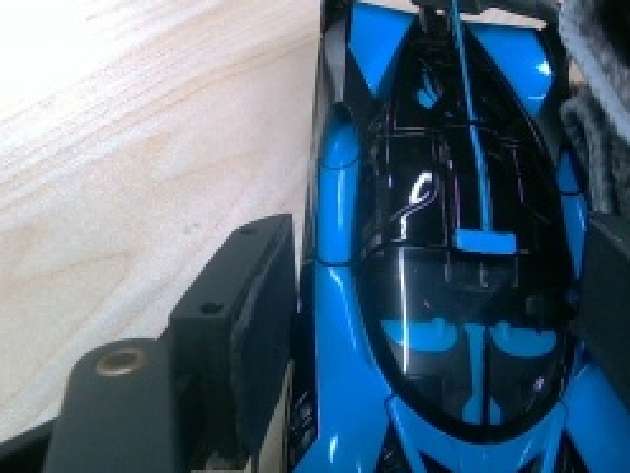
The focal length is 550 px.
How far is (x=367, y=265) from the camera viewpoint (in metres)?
0.105

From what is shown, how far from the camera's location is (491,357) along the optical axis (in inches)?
3.83

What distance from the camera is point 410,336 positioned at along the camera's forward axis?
0.099 meters

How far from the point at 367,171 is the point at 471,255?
0.028m

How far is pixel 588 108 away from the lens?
0.362ft

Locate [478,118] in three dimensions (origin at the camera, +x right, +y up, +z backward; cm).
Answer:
(3.6, 2.6, -11.8)

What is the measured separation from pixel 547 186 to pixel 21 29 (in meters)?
0.155

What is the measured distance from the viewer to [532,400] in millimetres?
95

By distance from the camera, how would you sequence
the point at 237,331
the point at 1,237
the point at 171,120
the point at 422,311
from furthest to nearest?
1. the point at 171,120
2. the point at 1,237
3. the point at 422,311
4. the point at 237,331

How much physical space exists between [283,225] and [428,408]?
0.040m

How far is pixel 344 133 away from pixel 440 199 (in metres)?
0.027

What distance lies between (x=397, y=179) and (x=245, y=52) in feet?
0.280

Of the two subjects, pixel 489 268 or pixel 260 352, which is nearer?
pixel 260 352

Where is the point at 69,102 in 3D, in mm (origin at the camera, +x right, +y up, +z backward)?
(-65, 36, -156)

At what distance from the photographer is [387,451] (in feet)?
0.300

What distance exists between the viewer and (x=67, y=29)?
17.2cm

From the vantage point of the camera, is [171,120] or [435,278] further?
[171,120]

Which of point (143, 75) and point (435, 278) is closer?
point (435, 278)

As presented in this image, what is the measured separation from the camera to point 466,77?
4.91 inches

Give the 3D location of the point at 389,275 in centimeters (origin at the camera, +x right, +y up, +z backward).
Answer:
(1.4, -0.7, -10.3)

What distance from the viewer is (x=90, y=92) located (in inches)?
6.26

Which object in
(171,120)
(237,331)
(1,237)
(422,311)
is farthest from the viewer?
(171,120)

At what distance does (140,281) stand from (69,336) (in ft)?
0.059
